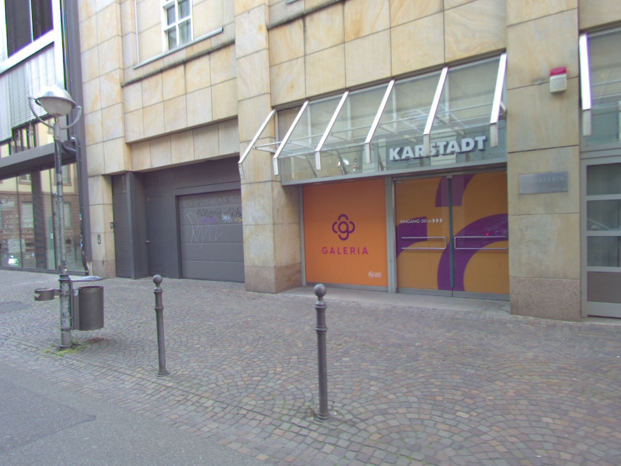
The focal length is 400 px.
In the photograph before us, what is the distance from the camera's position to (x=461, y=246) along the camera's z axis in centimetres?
755

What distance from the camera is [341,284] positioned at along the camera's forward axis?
8.87 metres

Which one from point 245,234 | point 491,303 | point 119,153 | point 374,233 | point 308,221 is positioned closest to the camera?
point 491,303

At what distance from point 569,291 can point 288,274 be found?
16.7ft

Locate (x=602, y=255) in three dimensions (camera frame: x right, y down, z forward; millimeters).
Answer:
(4132, 314, 6065)

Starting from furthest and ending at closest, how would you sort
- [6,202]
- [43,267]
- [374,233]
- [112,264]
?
[6,202] → [43,267] → [112,264] → [374,233]

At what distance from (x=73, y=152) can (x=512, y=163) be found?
38.7ft

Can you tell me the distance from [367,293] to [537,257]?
130 inches

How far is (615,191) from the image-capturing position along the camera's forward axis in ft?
19.6

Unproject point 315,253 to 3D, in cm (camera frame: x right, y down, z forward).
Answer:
(10, 45, 919)

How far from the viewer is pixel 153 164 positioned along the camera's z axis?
35.5 ft

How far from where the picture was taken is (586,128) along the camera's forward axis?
477cm

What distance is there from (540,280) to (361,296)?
3137mm

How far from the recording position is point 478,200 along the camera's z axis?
24.2ft

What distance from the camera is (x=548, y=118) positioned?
19.2 feet

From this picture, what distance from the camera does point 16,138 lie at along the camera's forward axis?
47.6ft

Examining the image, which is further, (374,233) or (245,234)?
(245,234)

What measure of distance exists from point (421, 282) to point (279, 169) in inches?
144

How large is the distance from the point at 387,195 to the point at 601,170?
11.1ft

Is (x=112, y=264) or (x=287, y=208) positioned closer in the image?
(x=287, y=208)

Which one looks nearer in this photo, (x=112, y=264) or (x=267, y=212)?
(x=267, y=212)

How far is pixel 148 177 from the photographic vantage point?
38.0 ft

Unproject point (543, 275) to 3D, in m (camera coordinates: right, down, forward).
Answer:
(3.29, 0.59, 5.97)
